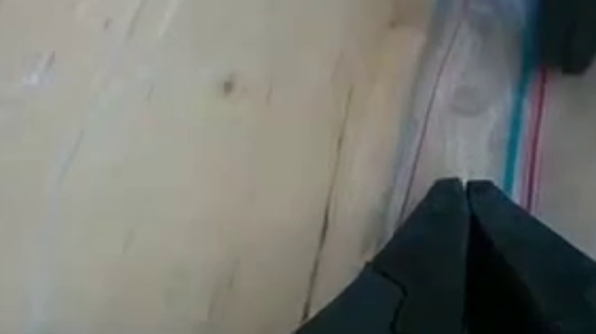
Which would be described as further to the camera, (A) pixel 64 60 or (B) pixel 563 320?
(A) pixel 64 60

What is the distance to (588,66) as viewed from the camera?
0.116 meters

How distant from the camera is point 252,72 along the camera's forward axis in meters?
0.119

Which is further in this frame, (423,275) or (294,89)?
(294,89)

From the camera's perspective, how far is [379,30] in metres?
0.122

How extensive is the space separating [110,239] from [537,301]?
0.069 metres

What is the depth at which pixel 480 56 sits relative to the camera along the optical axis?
0.121 meters

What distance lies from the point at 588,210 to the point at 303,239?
4.9 cm

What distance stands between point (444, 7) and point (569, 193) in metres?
0.041

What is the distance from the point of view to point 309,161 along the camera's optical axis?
11.6cm

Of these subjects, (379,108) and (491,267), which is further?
(379,108)

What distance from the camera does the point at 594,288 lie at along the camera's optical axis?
6.7 cm

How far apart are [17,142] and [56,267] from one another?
0.82 inches

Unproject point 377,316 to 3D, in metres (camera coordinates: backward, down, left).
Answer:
(-0.065, 0.014, -0.008)

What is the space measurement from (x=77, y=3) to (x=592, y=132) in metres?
0.093

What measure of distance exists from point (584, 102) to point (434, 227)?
5.1cm

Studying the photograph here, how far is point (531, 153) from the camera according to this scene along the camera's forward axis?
116mm

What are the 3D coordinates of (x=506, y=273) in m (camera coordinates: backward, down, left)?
(-0.077, 0.012, -0.024)

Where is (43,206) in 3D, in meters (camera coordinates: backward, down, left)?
(-0.113, 0.006, 0.038)

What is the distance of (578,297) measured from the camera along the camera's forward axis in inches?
2.59

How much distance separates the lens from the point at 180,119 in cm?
11.7
